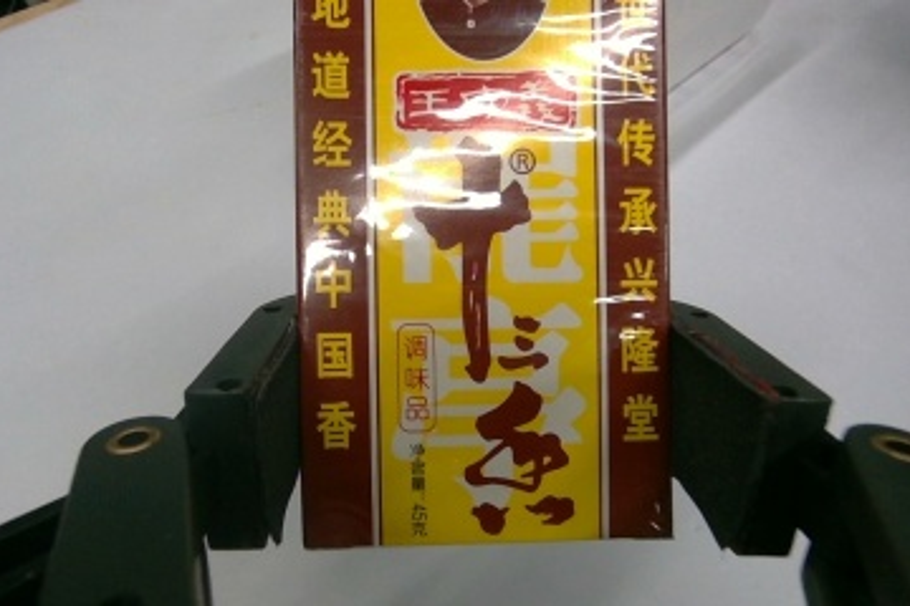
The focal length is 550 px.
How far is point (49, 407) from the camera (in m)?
0.19
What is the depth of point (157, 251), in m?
0.23
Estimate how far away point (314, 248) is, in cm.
8.5
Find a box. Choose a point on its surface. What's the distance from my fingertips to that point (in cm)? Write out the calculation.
Where the fingertips would meet: at (471, 339), depth ≈ 11.4 cm
Box: at (481, 107), depth ≈ 8.6 cm
Forward = object depth − fingertip depth = 8.6 − 11.4 = -2.8 cm
Right of the fingertips ≈ -0.1 cm
Down from the fingertips ≈ -3.8 cm
Total distance = √(forward² + right² + down²) = √((-2.8)² + (-0.1)² + (-3.8)²) = 4.7 cm
